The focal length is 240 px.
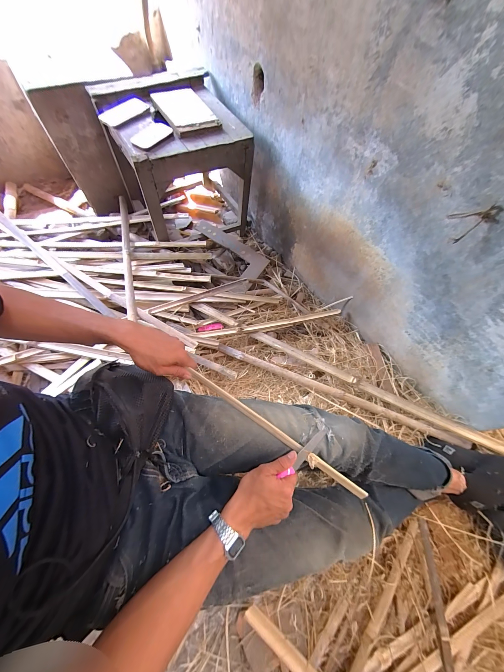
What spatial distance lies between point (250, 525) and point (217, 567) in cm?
6.9

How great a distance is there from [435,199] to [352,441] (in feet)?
1.828

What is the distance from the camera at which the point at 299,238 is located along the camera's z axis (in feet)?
3.242

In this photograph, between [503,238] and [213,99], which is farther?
[213,99]

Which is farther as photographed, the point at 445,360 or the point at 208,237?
the point at 208,237

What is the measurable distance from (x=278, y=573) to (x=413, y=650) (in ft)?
1.525

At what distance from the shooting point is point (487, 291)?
535 millimetres

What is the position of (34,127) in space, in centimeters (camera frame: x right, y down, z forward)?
(-104.2, -100.1, 114.4)

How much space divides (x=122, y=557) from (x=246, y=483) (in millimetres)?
198

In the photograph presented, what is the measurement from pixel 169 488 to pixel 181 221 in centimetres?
116.5

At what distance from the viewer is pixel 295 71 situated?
64.3 centimetres

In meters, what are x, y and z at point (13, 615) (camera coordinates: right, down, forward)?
(-0.247, 0.289, 0.247)

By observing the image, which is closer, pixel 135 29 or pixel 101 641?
pixel 101 641

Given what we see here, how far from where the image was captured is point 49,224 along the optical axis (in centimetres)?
107.0

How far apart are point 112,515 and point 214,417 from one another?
19.8 centimetres

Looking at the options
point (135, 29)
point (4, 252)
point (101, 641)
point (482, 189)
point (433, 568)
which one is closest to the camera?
point (101, 641)

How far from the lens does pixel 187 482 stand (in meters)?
0.412

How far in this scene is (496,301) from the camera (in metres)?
0.530

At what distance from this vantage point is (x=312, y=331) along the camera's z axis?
0.971 m

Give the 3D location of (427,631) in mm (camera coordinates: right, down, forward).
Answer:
(408, 688, 555)

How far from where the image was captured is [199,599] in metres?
0.326

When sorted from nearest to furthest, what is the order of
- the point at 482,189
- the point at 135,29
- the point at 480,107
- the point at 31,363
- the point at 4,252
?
the point at 480,107 → the point at 482,189 → the point at 31,363 → the point at 4,252 → the point at 135,29

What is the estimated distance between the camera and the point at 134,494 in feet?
1.219
